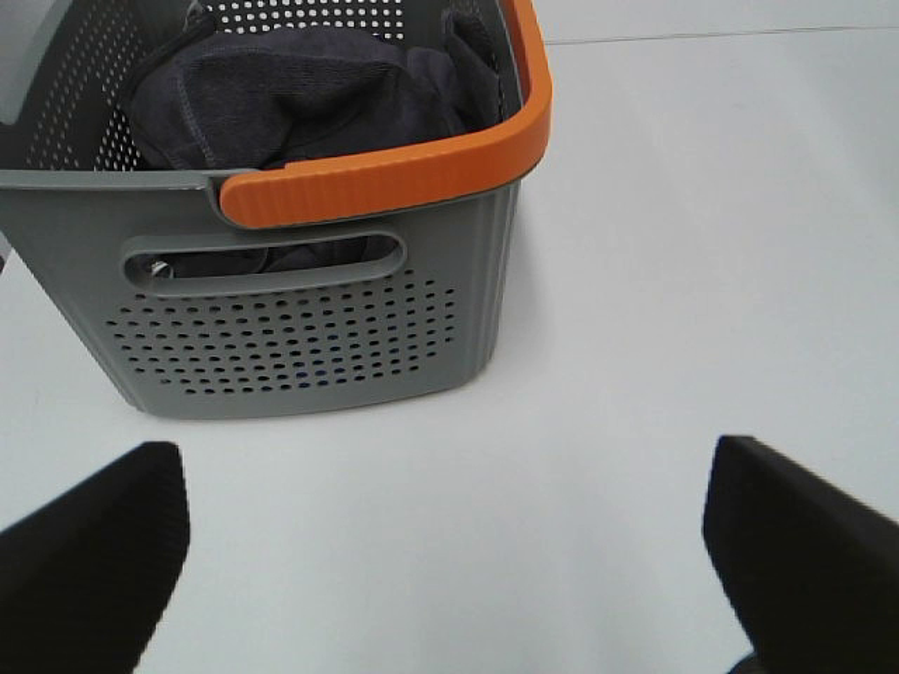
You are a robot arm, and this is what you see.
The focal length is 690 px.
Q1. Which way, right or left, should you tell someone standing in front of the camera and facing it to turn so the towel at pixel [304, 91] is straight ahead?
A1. right

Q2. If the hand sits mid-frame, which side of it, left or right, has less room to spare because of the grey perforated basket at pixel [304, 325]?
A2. left

